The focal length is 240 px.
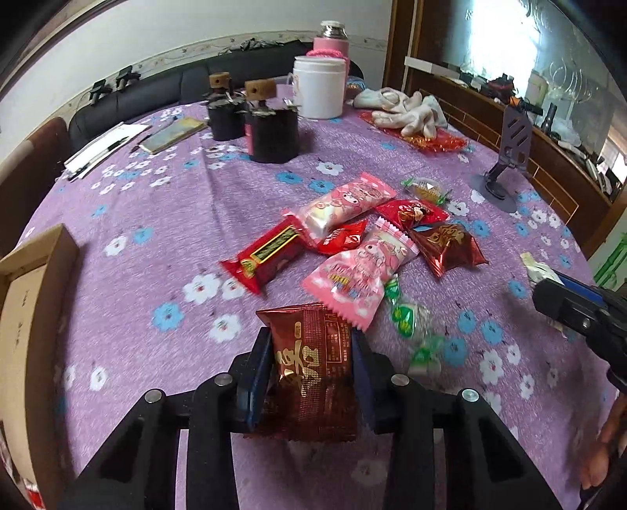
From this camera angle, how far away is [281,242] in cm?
15.2

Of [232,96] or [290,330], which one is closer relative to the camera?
[290,330]

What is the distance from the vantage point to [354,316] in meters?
0.12

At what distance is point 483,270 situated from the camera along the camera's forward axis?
168mm

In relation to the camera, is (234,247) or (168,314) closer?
(168,314)

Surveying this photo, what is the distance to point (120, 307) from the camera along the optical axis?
13.6 cm

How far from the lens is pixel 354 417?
9.3cm

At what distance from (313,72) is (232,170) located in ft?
0.69

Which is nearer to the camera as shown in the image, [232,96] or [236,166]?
[236,166]

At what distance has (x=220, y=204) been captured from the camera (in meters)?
0.20

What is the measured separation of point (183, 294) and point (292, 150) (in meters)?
0.18

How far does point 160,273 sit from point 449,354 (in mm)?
208

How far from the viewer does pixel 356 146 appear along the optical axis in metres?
0.25

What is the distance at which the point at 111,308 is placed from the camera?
134mm

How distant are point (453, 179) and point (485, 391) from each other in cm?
21.7

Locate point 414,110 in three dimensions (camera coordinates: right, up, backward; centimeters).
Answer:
(16.6, 25.4, -29.4)

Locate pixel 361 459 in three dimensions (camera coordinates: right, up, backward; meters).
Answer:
(0.027, -0.097, -0.093)
